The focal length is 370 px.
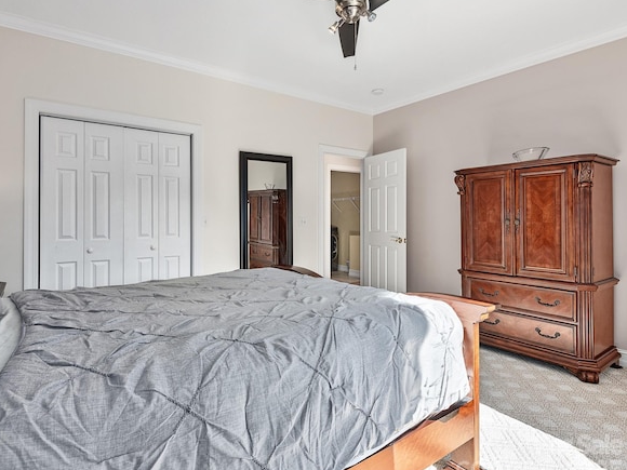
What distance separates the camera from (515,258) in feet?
10.6

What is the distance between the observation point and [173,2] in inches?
104

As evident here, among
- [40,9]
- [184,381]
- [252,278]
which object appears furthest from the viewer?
[40,9]

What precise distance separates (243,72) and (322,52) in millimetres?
929

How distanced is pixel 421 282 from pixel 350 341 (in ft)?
12.0

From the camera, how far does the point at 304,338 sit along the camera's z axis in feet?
3.74

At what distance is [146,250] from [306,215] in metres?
1.89

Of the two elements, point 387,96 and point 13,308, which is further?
point 387,96

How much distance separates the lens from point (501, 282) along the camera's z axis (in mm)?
3350

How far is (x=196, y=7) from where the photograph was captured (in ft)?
8.83

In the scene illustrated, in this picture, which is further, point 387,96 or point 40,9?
point 387,96

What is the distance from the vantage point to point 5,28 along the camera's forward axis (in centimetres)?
276

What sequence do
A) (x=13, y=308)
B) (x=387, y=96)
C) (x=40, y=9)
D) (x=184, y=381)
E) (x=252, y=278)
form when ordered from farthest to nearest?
(x=387, y=96), (x=40, y=9), (x=252, y=278), (x=13, y=308), (x=184, y=381)

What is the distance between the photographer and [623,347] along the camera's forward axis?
123 inches

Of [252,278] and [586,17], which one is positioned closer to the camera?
[252,278]

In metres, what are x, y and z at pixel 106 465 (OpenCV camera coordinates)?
(-0.40, 0.44, 0.70)

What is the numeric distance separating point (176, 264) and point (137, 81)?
1707mm

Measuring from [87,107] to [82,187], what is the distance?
67 centimetres

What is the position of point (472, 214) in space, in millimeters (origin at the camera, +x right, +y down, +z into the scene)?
(1499, -193, 3578)

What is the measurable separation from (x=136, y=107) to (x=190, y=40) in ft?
2.50

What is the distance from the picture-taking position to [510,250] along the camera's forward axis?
3.28 metres

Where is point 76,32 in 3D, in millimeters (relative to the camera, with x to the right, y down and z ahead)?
(-1923, -1636, 2983)

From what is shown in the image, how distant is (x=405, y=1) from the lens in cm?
269
